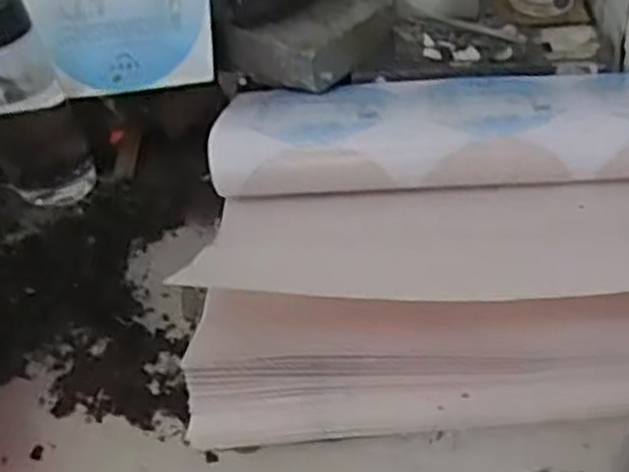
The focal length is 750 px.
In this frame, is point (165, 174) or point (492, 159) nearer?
point (492, 159)

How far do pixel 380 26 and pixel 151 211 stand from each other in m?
0.294

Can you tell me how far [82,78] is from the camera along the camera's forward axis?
0.784 m

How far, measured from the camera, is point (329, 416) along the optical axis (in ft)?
1.790

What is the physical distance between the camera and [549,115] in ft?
2.246

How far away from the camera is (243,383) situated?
1.805ft

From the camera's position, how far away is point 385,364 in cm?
54.2

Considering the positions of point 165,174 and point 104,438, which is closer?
point 104,438

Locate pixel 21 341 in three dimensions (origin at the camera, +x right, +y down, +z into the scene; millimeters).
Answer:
(-223, 88, 650)

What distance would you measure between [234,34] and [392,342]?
0.400 m

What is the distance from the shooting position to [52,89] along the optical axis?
0.739 meters

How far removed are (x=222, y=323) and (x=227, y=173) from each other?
211mm

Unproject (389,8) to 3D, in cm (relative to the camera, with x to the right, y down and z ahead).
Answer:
(8.4, -22.9, 82.3)

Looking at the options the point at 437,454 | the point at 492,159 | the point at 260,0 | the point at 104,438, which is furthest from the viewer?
the point at 260,0

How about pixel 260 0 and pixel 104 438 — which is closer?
pixel 104 438

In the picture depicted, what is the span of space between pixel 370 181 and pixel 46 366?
30.5 centimetres

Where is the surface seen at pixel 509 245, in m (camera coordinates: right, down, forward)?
(0.187, 0.008, 0.709)

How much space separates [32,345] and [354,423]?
0.270 meters

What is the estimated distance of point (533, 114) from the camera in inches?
27.26

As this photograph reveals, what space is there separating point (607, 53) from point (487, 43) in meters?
0.131

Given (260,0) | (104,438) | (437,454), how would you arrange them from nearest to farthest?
(437,454)
(104,438)
(260,0)

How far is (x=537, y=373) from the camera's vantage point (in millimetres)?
532

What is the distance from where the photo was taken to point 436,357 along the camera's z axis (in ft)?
1.762
